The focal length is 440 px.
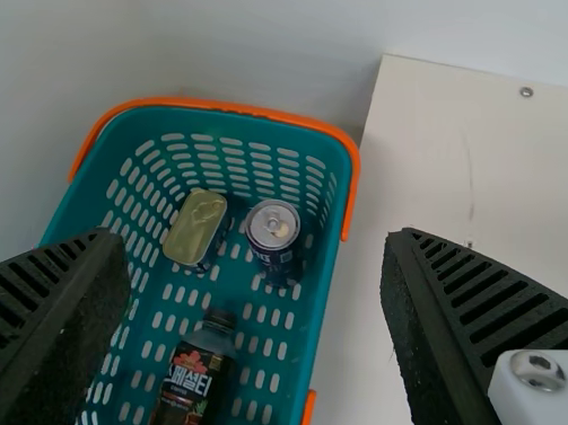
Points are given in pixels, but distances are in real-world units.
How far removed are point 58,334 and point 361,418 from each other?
0.353 metres

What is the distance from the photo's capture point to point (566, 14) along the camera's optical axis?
428mm

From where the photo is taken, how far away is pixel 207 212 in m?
0.571

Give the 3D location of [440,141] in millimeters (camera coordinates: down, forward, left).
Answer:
(-79, 485, -174)

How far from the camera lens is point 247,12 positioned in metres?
0.544

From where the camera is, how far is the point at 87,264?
0.100m

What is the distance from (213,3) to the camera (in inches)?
21.50

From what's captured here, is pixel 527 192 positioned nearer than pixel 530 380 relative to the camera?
No

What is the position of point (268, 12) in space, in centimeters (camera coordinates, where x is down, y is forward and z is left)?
(-24.6, 53.5, 2.0)

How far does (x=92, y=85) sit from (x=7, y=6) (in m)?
0.139

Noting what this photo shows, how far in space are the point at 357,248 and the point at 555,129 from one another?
0.868 feet

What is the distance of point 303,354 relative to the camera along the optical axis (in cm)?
34.4

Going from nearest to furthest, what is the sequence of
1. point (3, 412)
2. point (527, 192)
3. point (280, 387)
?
1. point (3, 412)
2. point (527, 192)
3. point (280, 387)

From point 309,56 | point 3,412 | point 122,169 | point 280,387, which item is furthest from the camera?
point 309,56

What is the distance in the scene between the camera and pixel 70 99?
0.521m

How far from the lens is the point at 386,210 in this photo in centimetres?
45.6

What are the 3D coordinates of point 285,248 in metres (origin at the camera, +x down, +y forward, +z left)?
(0.035, 0.434, -0.001)

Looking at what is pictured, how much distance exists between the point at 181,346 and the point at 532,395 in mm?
466

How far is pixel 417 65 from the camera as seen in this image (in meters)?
0.529

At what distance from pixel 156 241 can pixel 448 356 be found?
52.6 cm

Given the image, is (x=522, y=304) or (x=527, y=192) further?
(x=527, y=192)

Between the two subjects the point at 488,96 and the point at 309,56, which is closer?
the point at 488,96

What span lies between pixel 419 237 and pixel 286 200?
470 mm
